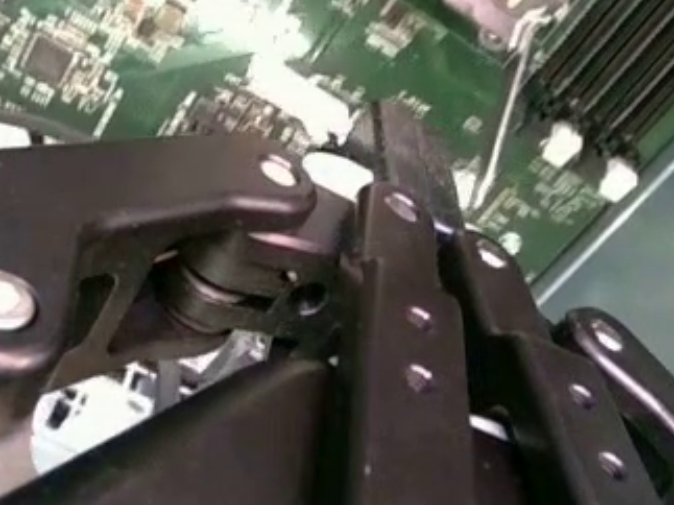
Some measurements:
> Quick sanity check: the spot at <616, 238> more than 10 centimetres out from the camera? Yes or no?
yes
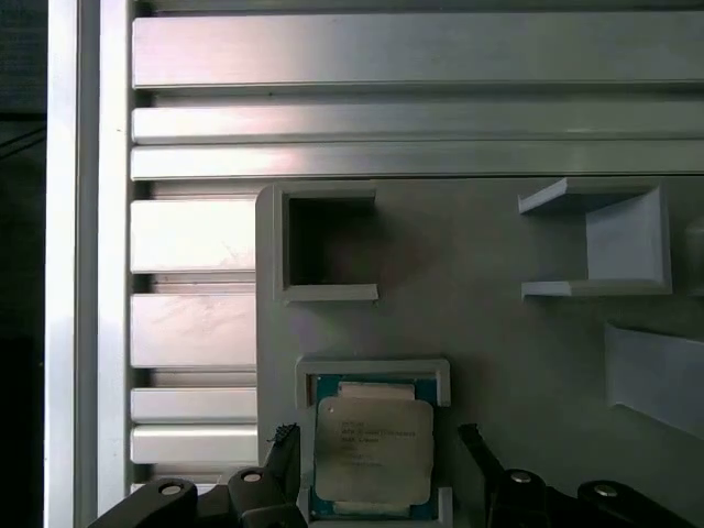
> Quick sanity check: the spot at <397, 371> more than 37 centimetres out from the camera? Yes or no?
no
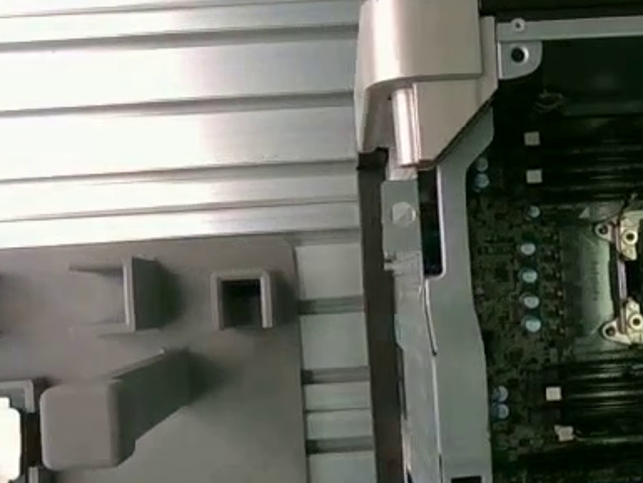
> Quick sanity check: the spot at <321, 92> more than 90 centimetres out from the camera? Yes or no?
no
